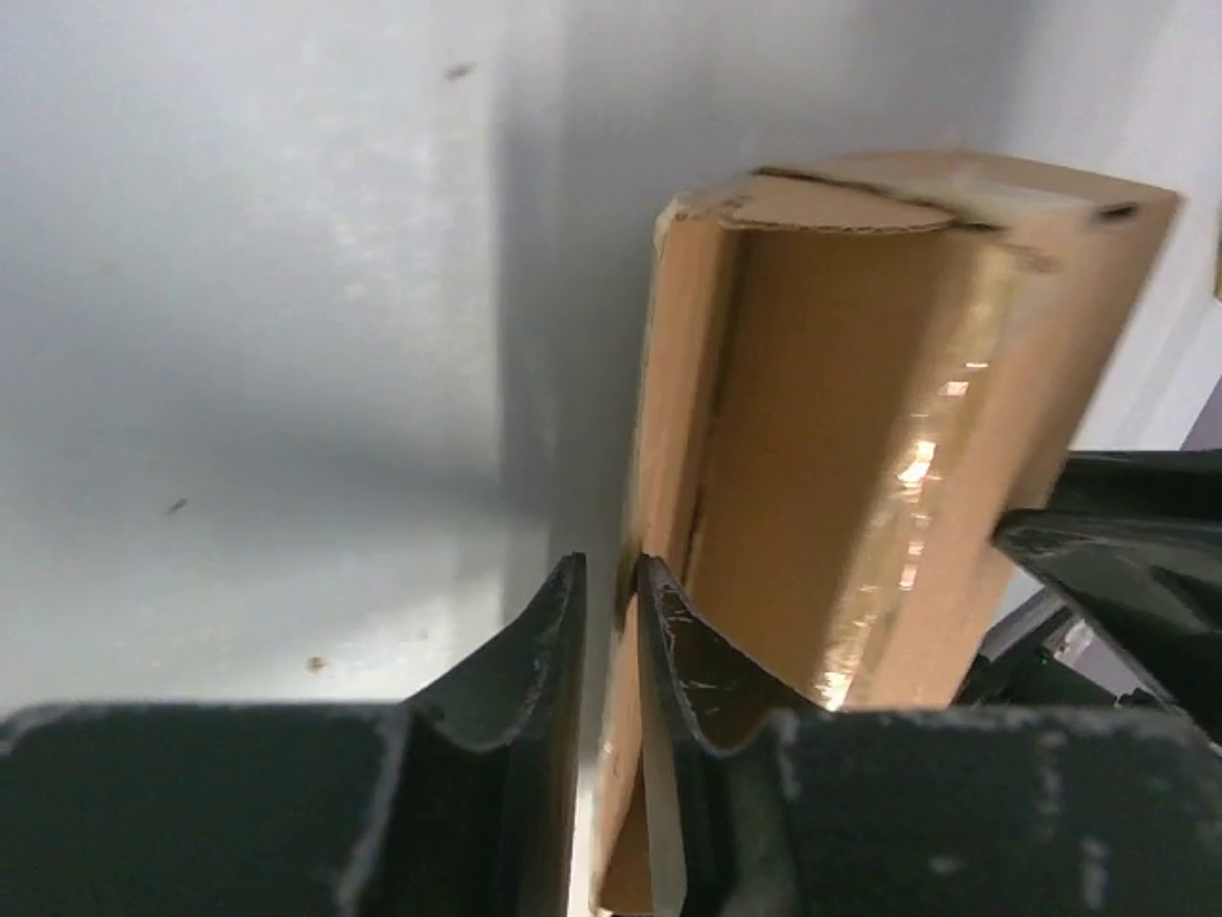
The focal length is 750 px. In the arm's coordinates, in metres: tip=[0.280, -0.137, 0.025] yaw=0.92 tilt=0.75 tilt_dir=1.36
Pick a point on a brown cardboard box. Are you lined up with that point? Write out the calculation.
Brown cardboard box: pixel (884, 333)
Going straight down, the gripper lands at: (565, 519)
Gap right in the picture ~ 0.048 m
Gap up in the picture ~ 0.041 m
Picture right, in the arm's axes = (cos(yaw), sin(yaw)) = (cos(0.92), sin(0.92)) = (0.606, 0.796)
Picture up, in the arm's axes = (-sin(yaw), cos(yaw)) = (-0.796, 0.606)
Move = gap right * picture right + gap up * picture up = 0.048 * (0.606, 0.796) + 0.041 * (-0.796, 0.606) = (-0.004, 0.063) m
New position = tip + move = (0.280, -0.137) + (-0.004, 0.063) = (0.276, -0.074) m
Distance to move = sqrt((-0.004)**2 + 0.063**2) = 0.063 m
Lined up (within 0.02 m)? 0.063 >= 0.02, so no
